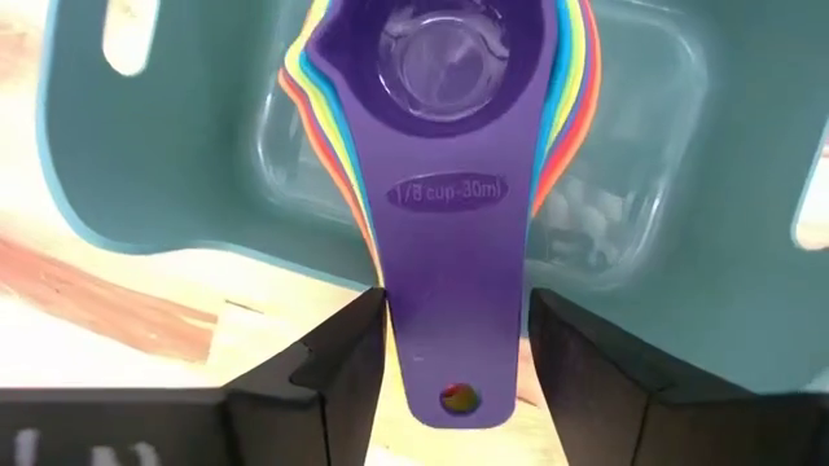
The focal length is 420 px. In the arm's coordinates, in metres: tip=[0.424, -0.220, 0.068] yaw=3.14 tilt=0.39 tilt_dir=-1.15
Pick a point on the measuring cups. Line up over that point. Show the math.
Measuring cups: at (446, 96)
Going straight down, the gripper lands at: (459, 306)
Offset right in the picture ≈ 0.000 m
Offset up in the picture ≈ 0.045 m
Picture right, in the arm's axes = (cos(yaw), sin(yaw)) = (cos(3.14), sin(3.14)) = (-1.000, 0.002)
Picture up, in the arm's axes = (-sin(yaw), cos(yaw)) = (-0.002, -1.000)
Move = offset right * picture right + offset up * picture up = 0.000 * (-1.000, 0.002) + 0.045 * (-0.002, -1.000) = (0.000, -0.045) m
Target = tip + move = (0.424, -0.220) + (0.000, -0.045) = (0.424, -0.265) m
Length of the move = sqrt(0.000^2 + (-0.045)^2) = 0.045 m
Lined up before moving (within 0.02 m)? 0.045 >= 0.02, so no
